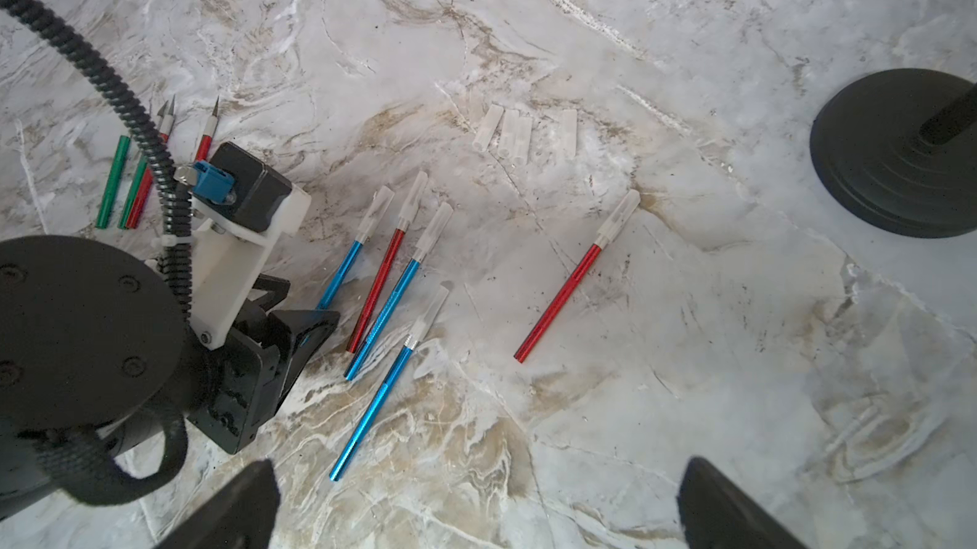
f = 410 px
Is the gripper pointing at the lone capped red knife at pixel 563,302 tightly enough, meaning within 3.8 cm?

no

Approach-axis distance from fingertips to the lone capped red knife at pixel 563,302, please. Reply in plain English.

Along the tool axis, the lone capped red knife at pixel 563,302 sits beyond the tool tip by 18.1 cm.

